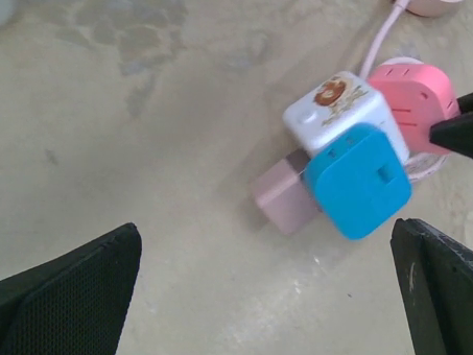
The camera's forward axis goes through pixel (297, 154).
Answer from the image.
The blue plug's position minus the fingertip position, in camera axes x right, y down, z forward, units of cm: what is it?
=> (4.0, -1.2, 11.2)
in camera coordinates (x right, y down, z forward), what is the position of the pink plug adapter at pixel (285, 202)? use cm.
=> (-0.7, 3.0, 28.1)
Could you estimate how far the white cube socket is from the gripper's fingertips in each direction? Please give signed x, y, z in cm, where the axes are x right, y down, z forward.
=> (3.7, -5.5, 12.7)
